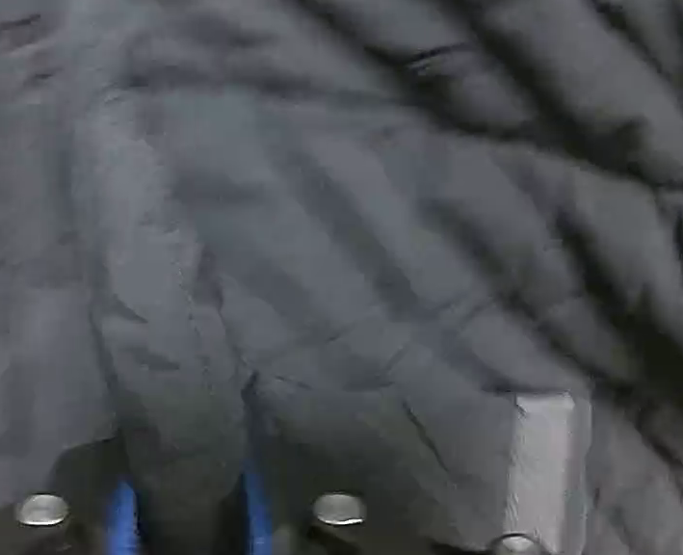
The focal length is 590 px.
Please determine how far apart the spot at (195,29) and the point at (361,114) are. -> 41 millimeters
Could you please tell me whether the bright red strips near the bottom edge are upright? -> The upright strips near the bottom edge are blue, not red.
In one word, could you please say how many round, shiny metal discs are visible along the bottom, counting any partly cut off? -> Three
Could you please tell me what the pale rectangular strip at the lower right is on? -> Wrinkled dark grey fabric
